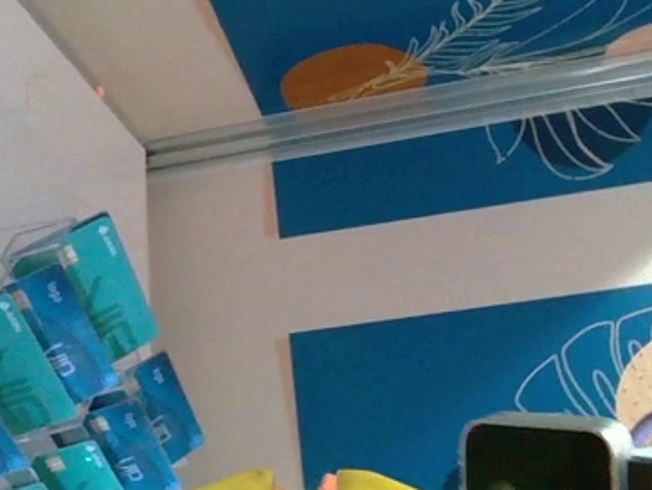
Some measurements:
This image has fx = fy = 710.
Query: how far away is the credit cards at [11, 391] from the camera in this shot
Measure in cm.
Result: 34.4 cm
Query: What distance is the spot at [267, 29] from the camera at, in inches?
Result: 26.5 in
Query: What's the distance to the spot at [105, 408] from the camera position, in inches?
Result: 15.5 in
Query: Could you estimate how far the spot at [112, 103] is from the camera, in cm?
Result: 74.4 cm
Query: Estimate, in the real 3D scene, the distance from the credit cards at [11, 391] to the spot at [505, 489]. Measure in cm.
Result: 25.1 cm
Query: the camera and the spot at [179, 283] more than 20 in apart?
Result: yes
